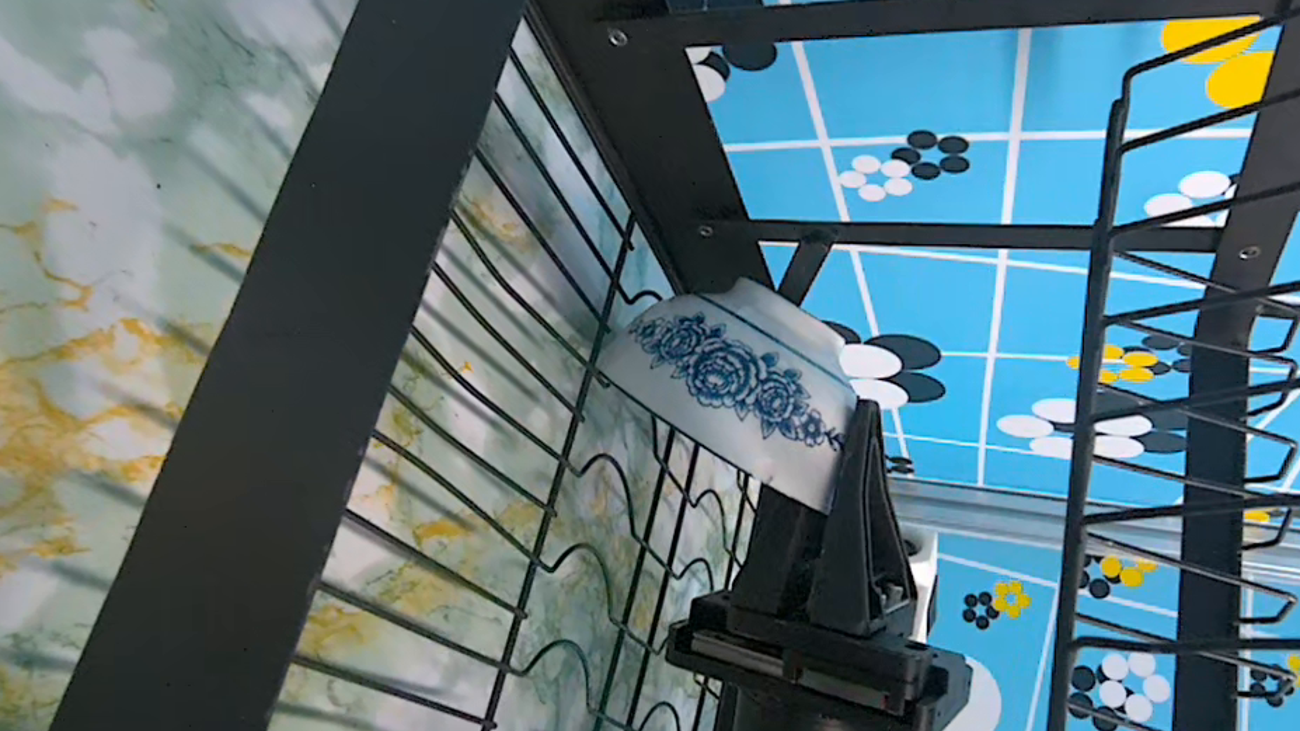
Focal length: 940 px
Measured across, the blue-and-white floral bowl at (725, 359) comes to 3.3 inches.
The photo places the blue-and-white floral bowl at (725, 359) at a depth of 13.4 inches.
